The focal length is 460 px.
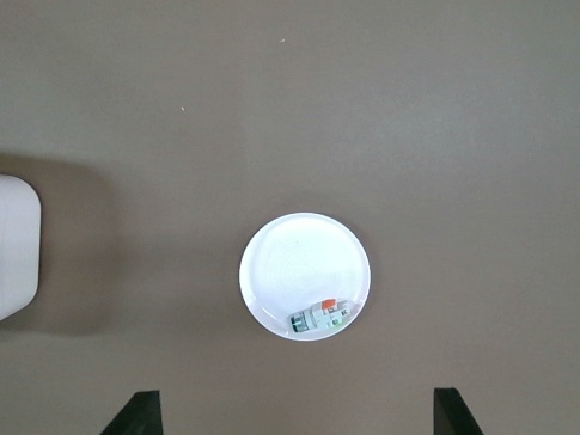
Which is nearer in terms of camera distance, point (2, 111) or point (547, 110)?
point (547, 110)

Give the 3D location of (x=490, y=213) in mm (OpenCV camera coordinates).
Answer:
(286, -6, 637)

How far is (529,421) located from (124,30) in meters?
0.815

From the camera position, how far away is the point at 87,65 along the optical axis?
67.4 cm

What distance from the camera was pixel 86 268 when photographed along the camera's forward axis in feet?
2.298

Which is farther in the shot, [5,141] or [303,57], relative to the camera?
[5,141]

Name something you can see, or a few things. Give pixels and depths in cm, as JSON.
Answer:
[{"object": "pale plate", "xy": [290, 258], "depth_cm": 66.6}]

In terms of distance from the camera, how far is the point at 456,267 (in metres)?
0.648

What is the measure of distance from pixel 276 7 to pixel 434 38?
22.0cm

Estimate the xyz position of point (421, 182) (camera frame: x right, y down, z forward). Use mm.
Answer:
(186, -50, 643)

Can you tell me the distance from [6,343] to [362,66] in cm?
66.6

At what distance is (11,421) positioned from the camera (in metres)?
0.735

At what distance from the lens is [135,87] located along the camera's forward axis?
67.0 cm

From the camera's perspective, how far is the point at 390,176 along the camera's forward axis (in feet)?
2.120

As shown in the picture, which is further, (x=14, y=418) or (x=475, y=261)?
(x=14, y=418)

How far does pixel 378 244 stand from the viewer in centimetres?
65.6

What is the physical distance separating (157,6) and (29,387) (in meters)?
0.594

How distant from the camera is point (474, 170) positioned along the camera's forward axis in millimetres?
634
